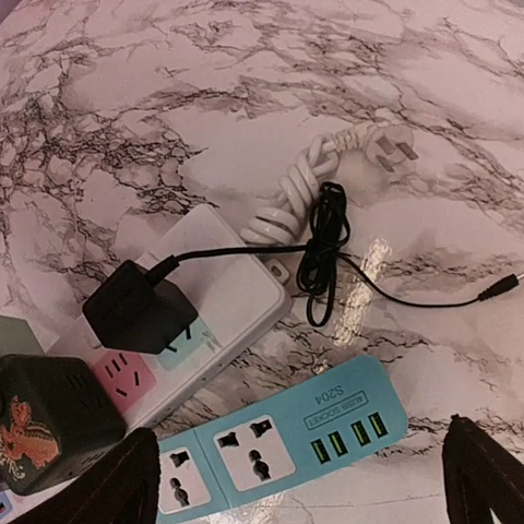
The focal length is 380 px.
Suppose the frame were flipped horizontally; would the white power strip at (x=239, y=300) then be rightward of the black plug at (x=134, y=316)? -> no
Counting pixel columns from the left edge, does the teal power strip at (x=319, y=426) sit in a higher-numbered column than the white power strip at (x=239, y=300)? -> yes
Would cropping away the left half of this picture keep the black plug at (x=134, y=316) in view? -> no
